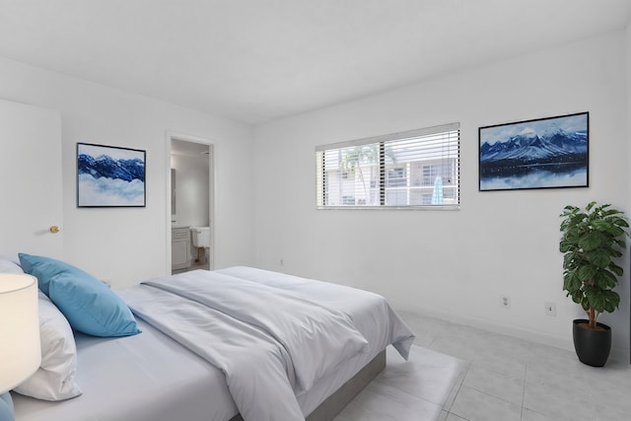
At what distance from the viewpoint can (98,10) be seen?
7.40ft

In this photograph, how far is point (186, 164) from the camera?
6.68m

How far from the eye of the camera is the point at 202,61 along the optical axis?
3.03 metres

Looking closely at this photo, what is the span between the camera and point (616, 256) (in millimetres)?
2371

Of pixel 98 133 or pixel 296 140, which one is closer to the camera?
pixel 98 133

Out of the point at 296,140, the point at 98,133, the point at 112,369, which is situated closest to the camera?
the point at 112,369

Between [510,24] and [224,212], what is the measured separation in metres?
4.04

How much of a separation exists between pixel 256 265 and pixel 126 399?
424cm

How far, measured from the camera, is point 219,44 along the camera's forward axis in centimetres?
271

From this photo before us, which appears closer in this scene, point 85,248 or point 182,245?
point 85,248

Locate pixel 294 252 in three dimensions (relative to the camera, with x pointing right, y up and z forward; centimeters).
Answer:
(-32, -63, 481)

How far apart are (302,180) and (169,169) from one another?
5.86ft

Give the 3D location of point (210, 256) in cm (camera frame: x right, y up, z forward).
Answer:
(-157, -69, 482)

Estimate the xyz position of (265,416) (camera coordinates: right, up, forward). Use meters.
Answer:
(-0.19, -0.80, 1.26)

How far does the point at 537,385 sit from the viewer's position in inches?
86.0

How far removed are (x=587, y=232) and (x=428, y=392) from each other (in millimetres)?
1674

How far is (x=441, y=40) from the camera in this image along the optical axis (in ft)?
8.78

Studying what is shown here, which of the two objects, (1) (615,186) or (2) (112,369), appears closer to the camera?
(2) (112,369)

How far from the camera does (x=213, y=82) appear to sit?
3.52 m

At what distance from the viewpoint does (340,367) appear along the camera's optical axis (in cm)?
183

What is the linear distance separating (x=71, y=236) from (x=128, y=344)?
8.38 ft

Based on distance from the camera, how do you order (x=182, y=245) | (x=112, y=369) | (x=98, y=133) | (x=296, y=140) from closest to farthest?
(x=112, y=369), (x=98, y=133), (x=296, y=140), (x=182, y=245)

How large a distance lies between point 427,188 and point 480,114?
0.89 m
